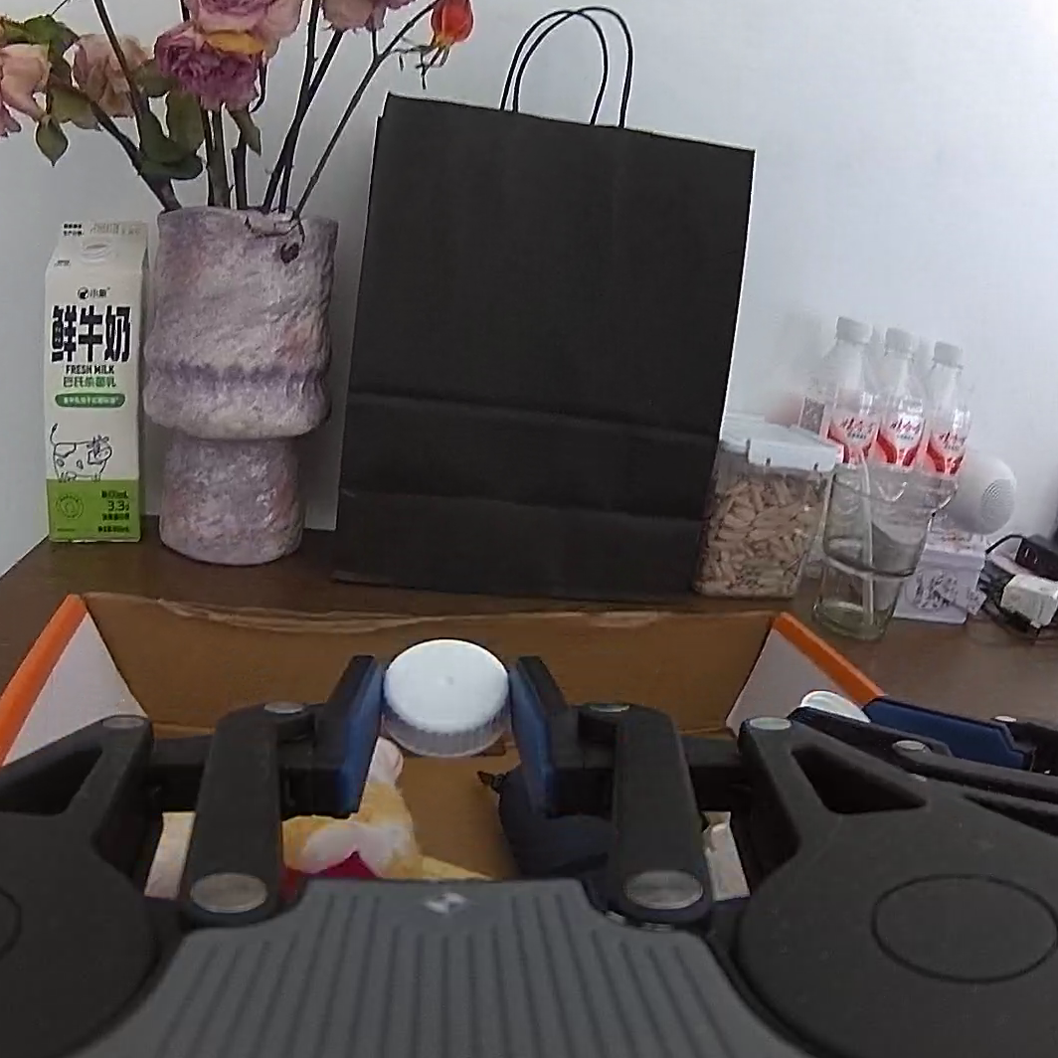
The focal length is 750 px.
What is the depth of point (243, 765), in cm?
8.5
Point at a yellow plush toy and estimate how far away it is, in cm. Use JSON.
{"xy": [375, 832], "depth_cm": 18.0}
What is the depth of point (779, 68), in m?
0.52
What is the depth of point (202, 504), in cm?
49.2
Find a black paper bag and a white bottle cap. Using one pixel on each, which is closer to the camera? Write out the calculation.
Black paper bag: pixel (543, 345), depth ≈ 47.4 cm
White bottle cap: pixel (446, 703), depth ≈ 13.8 cm
Depths: 13.8 < 47.4
Answer: white bottle cap
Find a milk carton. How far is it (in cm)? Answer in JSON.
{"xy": [93, 385], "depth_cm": 47.6}
